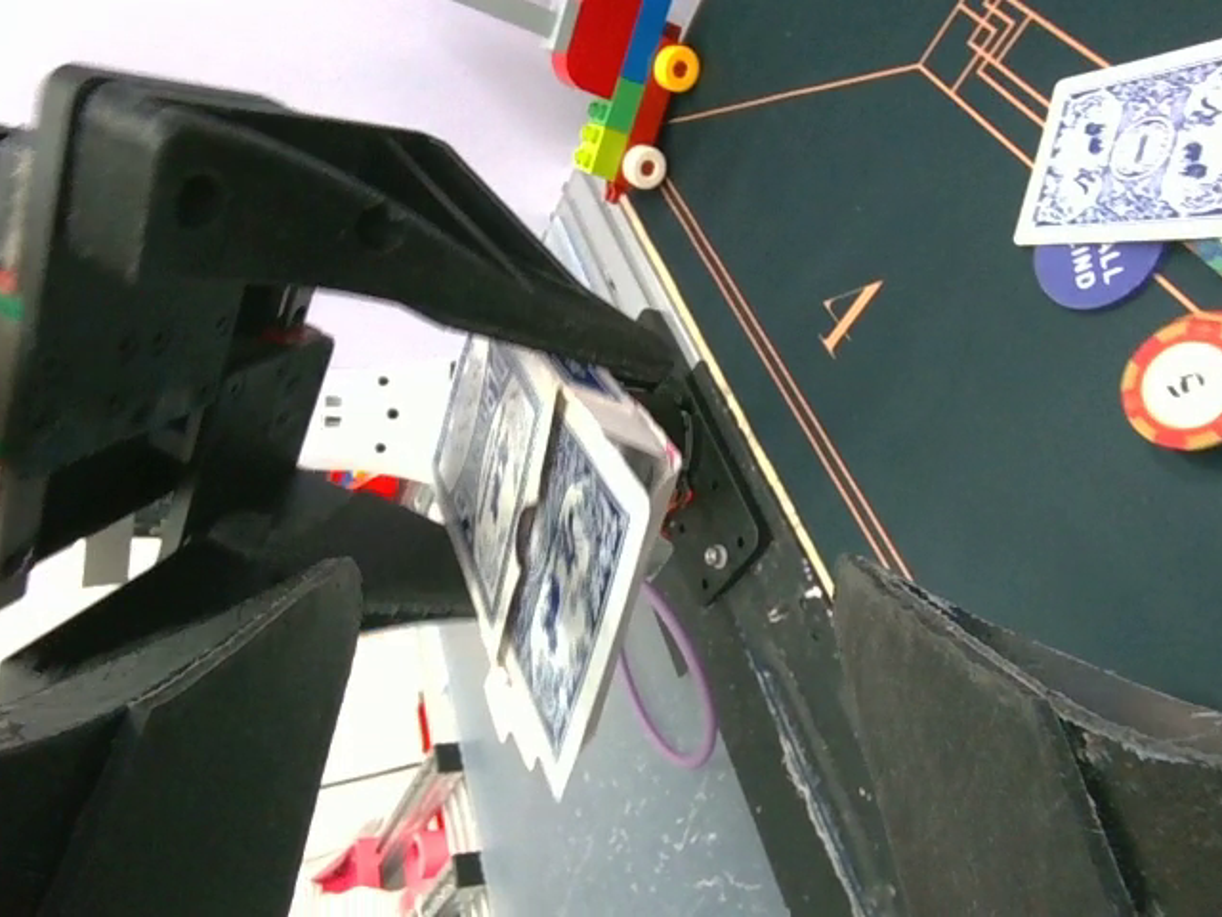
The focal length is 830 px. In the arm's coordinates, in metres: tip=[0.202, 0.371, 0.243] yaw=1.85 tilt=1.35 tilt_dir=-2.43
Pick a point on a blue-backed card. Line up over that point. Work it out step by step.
Blue-backed card: pixel (1163, 128)
Going straight down, the gripper lands at: (587, 616)
Error right in the image ≈ 0.018 m
Error up in the image ≈ 0.171 m
Image right, in the arm's axes = (cos(yaw), sin(yaw)) = (cos(1.85), sin(1.85)) = (-0.276, 0.961)
Image up, in the arm's axes = (-sin(yaw), cos(yaw)) = (-0.961, -0.276)
Move = error right × image right + error up × image up = 0.018 × (-0.276, 0.961) + 0.171 × (-0.961, -0.276) = (-0.169, -0.030) m
Goal = tip + move = (0.202, 0.371) + (-0.169, -0.030) = (0.033, 0.341) m
Length of the move = √((-0.169)² + (-0.030)²) = 0.172 m
Already lined up (within 0.02 m)? 0.172 ≥ 0.02, so no
